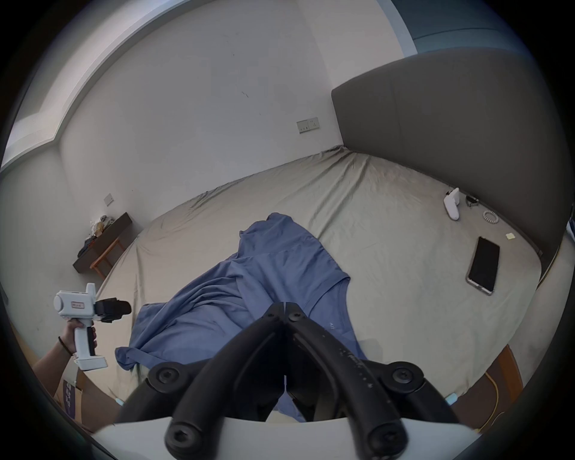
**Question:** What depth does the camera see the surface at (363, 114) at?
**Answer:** ~78.2 centimeters.

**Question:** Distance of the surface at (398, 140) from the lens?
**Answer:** ~61.6 centimeters.

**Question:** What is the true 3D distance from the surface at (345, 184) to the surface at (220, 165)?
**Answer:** ~105.5 centimeters.

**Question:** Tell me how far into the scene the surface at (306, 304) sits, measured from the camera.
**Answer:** ~29.8 centimeters.

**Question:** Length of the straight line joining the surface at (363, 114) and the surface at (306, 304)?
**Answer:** ~103.7 centimeters.

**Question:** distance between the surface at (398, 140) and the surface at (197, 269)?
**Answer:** ~98.2 centimeters.

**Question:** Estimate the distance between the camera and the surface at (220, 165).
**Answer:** ~127.1 centimeters.

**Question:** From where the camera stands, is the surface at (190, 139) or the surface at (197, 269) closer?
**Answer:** The surface at (197, 269).

